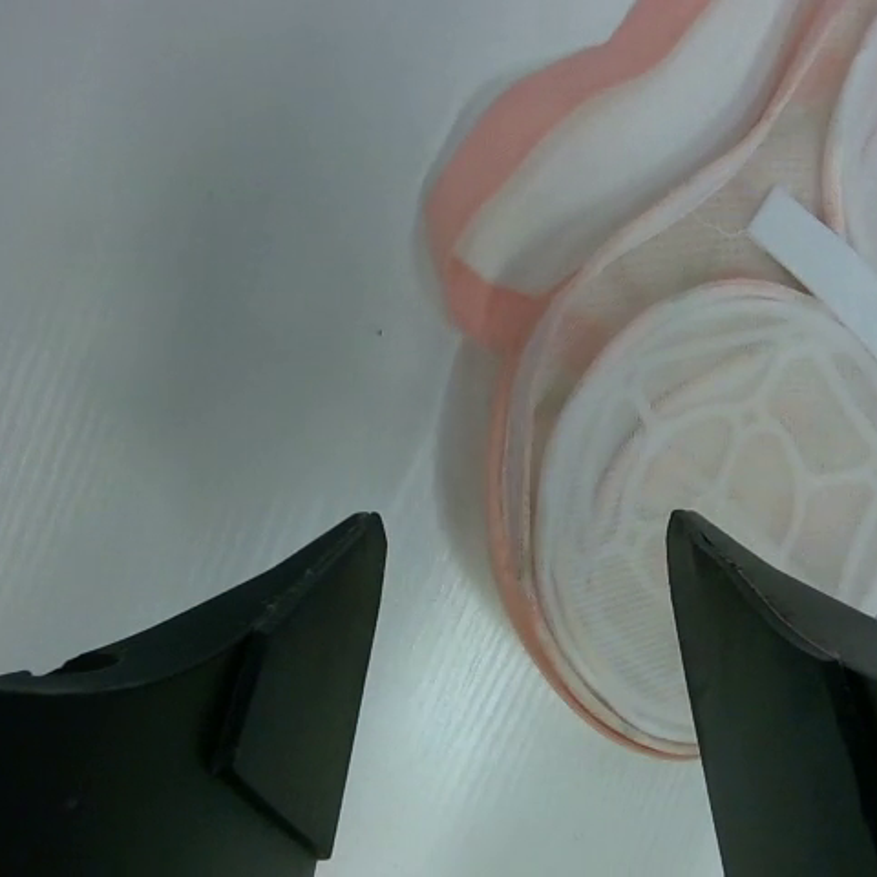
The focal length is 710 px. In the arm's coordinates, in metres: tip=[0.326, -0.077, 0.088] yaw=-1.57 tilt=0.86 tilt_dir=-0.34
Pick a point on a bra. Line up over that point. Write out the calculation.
Bra: at (768, 245)
Going straight down, the gripper lands at: (448, 472)
Offset right in the picture ≈ 0.101 m
Offset up in the picture ≈ 0.069 m
Picture right, in the arm's axes = (cos(yaw), sin(yaw)) = (cos(-1.57), sin(-1.57)) = (0.001, -1.000)
Picture up, in the arm's axes = (-sin(yaw), cos(yaw)) = (1.000, 0.001)
Move = offset right × picture right + offset up × picture up = 0.101 × (0.001, -1.000) + 0.069 × (1.000, 0.001) = (0.069, -0.101) m
Goal = tip + move = (0.326, -0.077) + (0.069, -0.101) = (0.395, -0.178) m
Distance to move = √(0.069² + (-0.101)²) = 0.122 m
Lined up before the move (within 0.02 m)? 0.122 ≥ 0.02, so no
